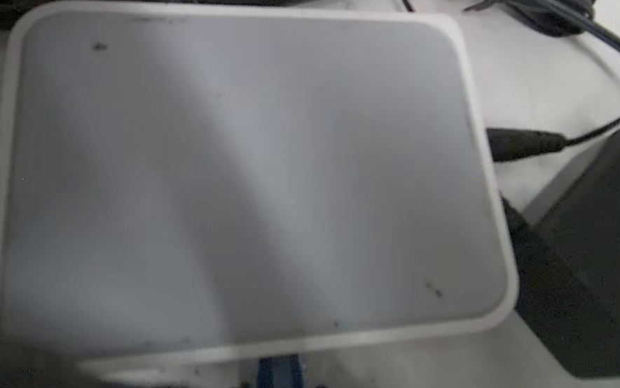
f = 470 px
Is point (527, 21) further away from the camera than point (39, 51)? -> Yes.
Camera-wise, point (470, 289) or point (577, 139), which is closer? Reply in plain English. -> Point (470, 289) is closest.
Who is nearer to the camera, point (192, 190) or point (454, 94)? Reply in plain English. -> point (192, 190)
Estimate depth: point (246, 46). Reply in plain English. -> Depth: 10.2 cm.
